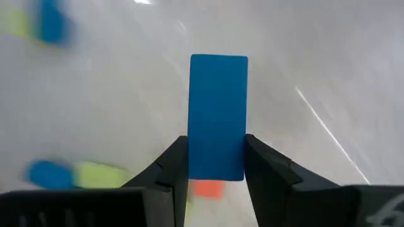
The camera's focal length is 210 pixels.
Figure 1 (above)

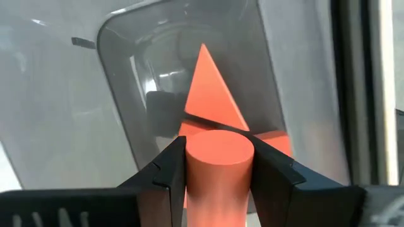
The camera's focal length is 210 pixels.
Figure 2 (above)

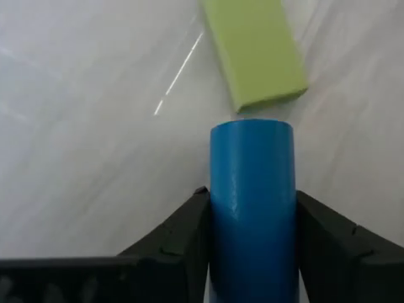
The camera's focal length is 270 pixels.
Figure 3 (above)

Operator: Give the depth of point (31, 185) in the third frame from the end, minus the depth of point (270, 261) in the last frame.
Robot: 0.219 metres
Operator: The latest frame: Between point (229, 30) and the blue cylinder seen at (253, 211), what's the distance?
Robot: 0.074 metres
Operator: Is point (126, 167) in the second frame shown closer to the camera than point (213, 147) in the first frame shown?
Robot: no
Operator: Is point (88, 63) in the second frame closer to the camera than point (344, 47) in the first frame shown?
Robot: yes
